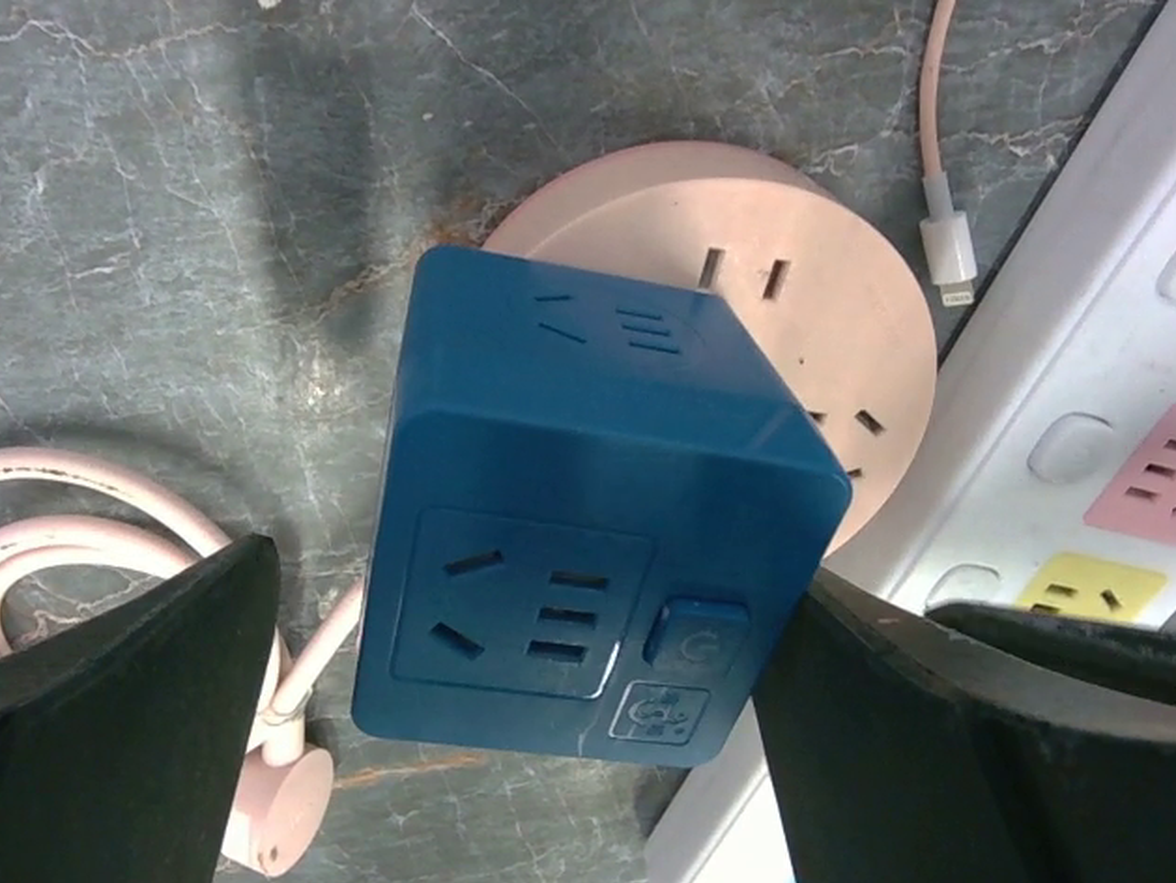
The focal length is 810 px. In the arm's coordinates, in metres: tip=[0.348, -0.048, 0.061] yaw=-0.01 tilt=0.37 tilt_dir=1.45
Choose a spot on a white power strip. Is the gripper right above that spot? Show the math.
White power strip: at (1096, 345)
Where the gripper would land: (501, 552)
Error right in the image ≈ 0.119 m
Error up in the image ≈ 0.029 m
Image right, in the arm's axes = (cos(yaw), sin(yaw)) = (cos(-0.01), sin(-0.01)) = (1.000, -0.010)
Image up, in the arm's axes = (-sin(yaw), cos(yaw)) = (0.010, 1.000)
Move = error right × image right + error up × image up = 0.119 × (1.000, -0.010) + 0.029 × (0.010, 1.000) = (0.119, 0.028) m
New position = tip + move = (0.348, -0.048) + (0.119, 0.028) = (0.467, -0.020) m
Length of the move = √(0.119² + 0.028²) = 0.122 m
Lined up (within 0.02 m)? 0.122 ≥ 0.02, so no
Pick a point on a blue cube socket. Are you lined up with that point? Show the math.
Blue cube socket: at (617, 487)
Where the gripper would land: (501, 552)
Error right in the image ≈ 0.013 m
Error up in the image ≈ 0.038 m
Image right, in the arm's axes = (cos(yaw), sin(yaw)) = (cos(-0.01), sin(-0.01)) = (1.000, -0.010)
Image up, in the arm's axes = (-sin(yaw), cos(yaw)) = (0.010, 1.000)
Move = error right × image right + error up × image up = 0.013 × (1.000, -0.010) + 0.038 × (0.010, 1.000) = (0.013, 0.038) m
New position = tip + move = (0.348, -0.048) + (0.013, 0.038) = (0.361, -0.010) m
Length of the move = √(0.013² + 0.038²) = 0.040 m
Lined up (within 0.02 m)? 0.040 ≥ 0.02, so no
